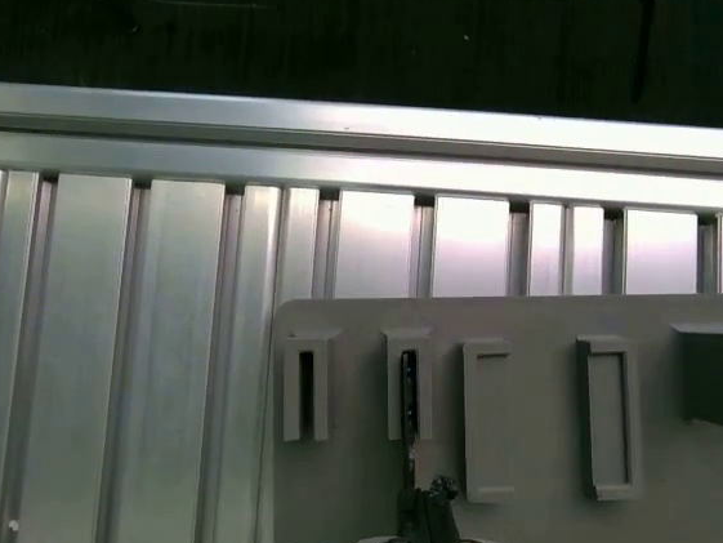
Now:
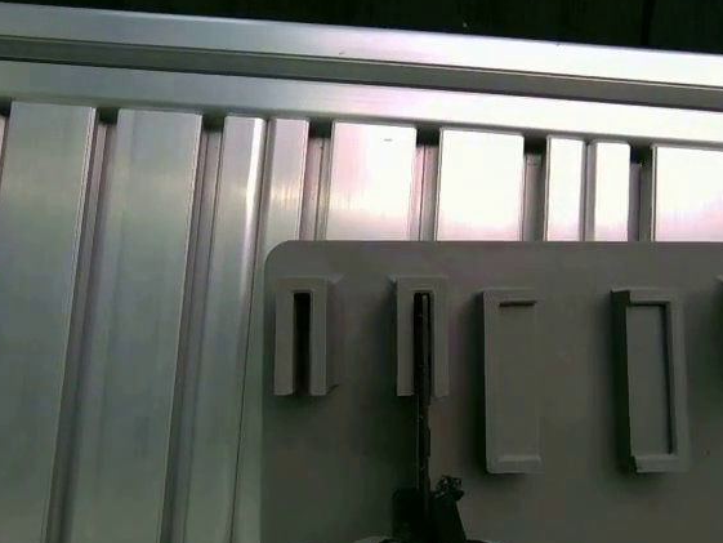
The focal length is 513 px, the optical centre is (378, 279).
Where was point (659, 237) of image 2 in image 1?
[627, 290]
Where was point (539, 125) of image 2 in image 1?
[523, 191]
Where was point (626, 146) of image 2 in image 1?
[600, 209]
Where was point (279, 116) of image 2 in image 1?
[292, 185]
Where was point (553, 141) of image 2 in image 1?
[535, 205]
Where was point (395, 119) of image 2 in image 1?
[395, 187]
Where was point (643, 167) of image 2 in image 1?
[617, 224]
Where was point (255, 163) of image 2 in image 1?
[272, 225]
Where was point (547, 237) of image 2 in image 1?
[529, 288]
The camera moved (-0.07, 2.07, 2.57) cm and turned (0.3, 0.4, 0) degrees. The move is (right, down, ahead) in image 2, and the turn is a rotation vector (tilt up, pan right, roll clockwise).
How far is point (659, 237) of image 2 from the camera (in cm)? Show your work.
Same point in image 1: (627, 290)
Lens distortion: small
Without the rotation = (627, 290) rotated by (-0.3, -0.4, 0) degrees = (623, 293)
Parallax in y = 293 - 237 = 56 px
Pixels from centre = 293 - 279 = 14 px
Depth = (focal length × move down - pixels from centre × move ahead) / parallax = (513 × 2.07 - 14 × 2.57) / 56 = (1061.91 - 35.98) / 56 = 1025.93 / 56 = 18.3 cm
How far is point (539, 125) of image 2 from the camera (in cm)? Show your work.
Same point in image 1: (523, 191)
Lens distortion: small
Without the rotation = (523, 191) rotated by (-0.3, -0.4, 0) degrees = (519, 194)
Parallax in y = 194 - 125 = 69 px
Pixels from centre = 194 - 279 = -85 px
Depth = (focal length × move down - pixels from centre × move ahead) / parallax = (513 × 2.07 - (-85) × 2.57) / 69 = (1061.91 - (-218.45)) / 69 = 1280.36 / 69 = 18.6 cm
